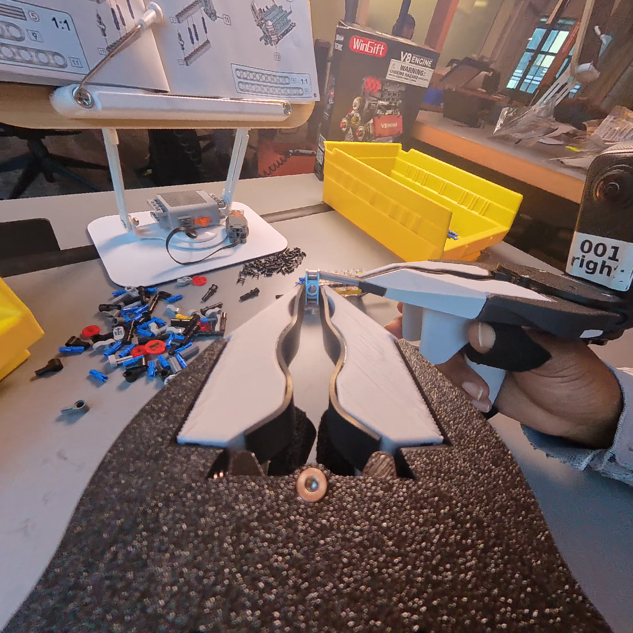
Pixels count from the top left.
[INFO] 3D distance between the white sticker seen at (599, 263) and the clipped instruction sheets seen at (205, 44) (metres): 0.353
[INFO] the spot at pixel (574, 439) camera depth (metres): 0.191
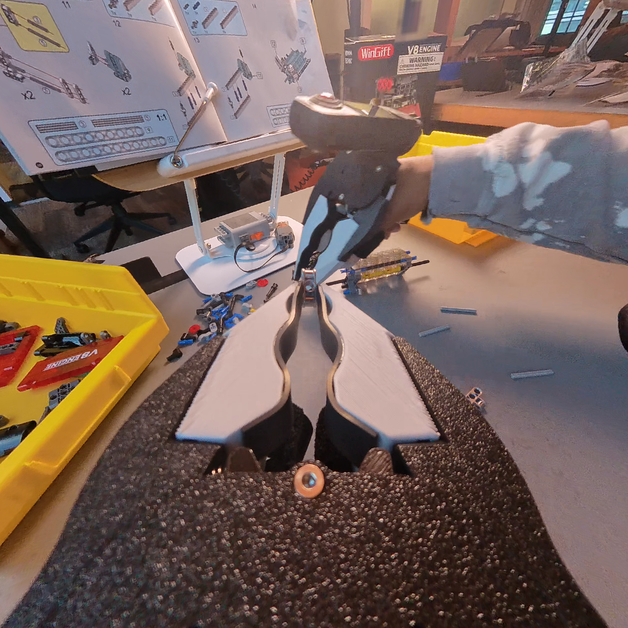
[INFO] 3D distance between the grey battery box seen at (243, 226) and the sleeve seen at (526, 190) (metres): 0.354
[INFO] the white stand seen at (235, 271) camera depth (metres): 0.402
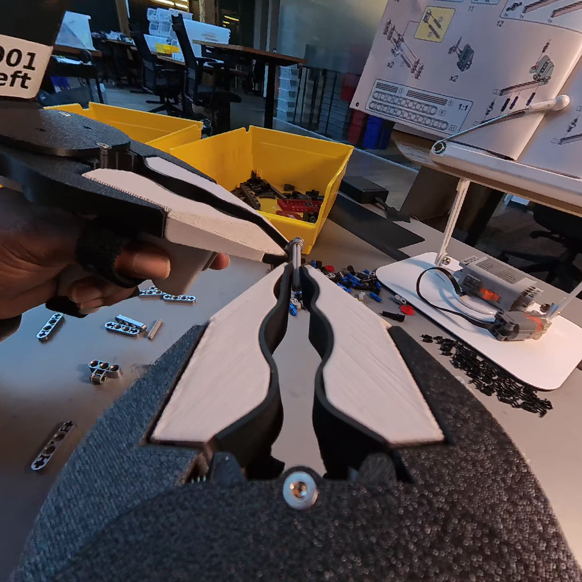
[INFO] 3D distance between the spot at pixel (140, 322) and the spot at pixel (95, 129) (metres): 0.163
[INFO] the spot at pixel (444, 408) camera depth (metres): 0.069
